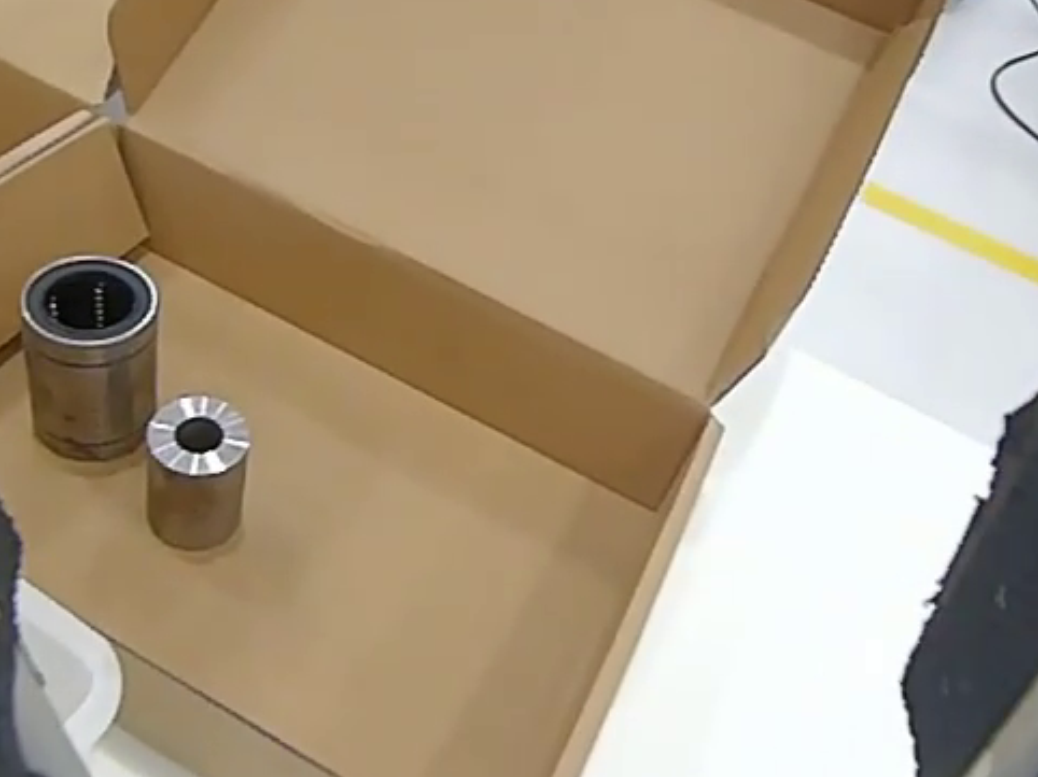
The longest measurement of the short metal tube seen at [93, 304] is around 3.3 inches.
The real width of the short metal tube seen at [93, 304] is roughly 1.9 inches.
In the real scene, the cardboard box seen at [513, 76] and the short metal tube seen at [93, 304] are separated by 8.4 inches, point to point.
